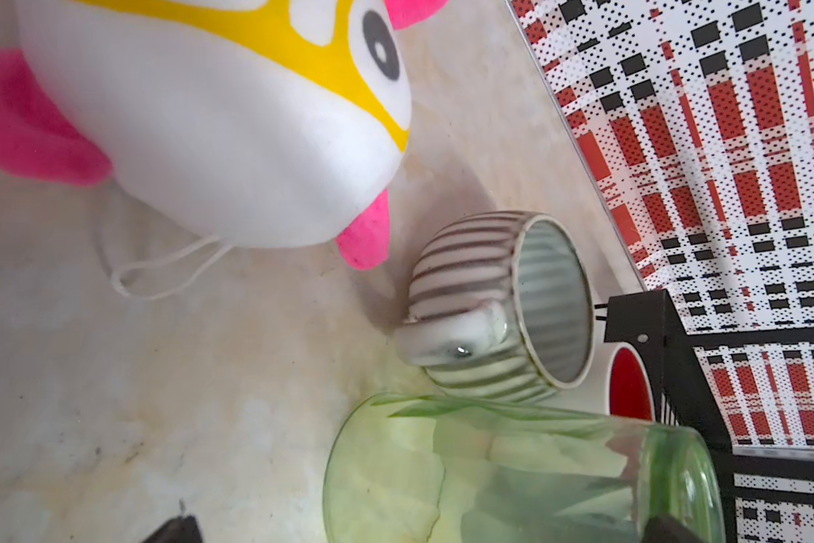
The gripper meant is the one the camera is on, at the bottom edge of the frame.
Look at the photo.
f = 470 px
sideways offset of the white mug at (496,330) from fingertips (cm; use signs: + is right)	+3
forward distance from the jaw tips along the gripper's pointing direction to the white mug at (496,330) (cm)	11
